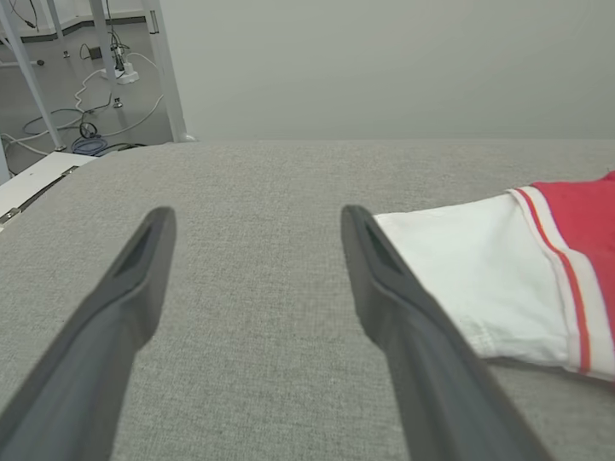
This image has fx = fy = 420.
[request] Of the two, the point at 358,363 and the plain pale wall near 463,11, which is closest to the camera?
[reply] The point at 358,363
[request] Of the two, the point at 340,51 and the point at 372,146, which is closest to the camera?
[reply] The point at 372,146
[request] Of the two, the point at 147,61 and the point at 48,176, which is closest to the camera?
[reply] The point at 48,176
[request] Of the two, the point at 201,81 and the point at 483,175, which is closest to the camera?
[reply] The point at 483,175
